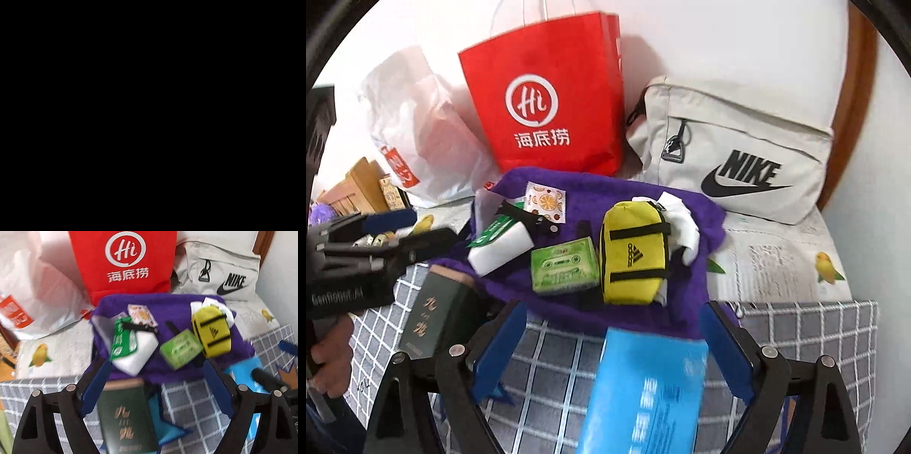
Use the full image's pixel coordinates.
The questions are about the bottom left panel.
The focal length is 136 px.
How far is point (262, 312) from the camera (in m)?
0.398
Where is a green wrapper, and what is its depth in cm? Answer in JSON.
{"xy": [124, 338], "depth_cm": 25.7}
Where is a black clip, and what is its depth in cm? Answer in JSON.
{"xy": [140, 328], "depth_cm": 28.1}
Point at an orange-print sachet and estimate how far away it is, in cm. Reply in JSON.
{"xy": [141, 315], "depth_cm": 31.2}
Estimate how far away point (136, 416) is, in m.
0.154
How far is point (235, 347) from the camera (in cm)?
27.8
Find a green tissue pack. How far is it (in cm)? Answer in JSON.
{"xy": [180, 349], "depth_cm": 25.9}
